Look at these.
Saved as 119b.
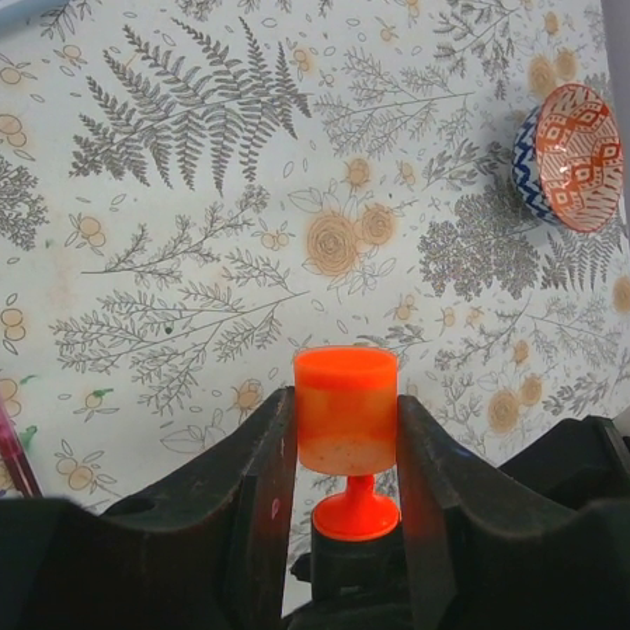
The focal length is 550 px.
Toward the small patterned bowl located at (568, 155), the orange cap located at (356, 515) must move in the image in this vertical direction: up.
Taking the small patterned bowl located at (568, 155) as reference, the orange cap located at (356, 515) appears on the left side in the photo.
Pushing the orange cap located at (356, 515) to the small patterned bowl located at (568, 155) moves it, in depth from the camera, farther
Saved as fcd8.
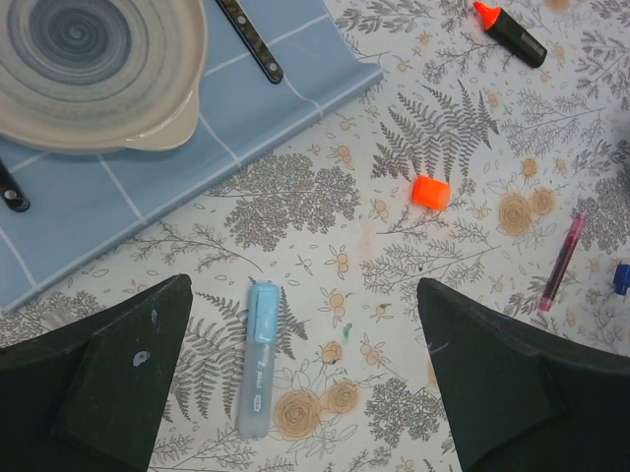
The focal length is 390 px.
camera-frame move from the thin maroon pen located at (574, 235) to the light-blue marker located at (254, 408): 33 cm to the left, 13 cm down and 11 cm back
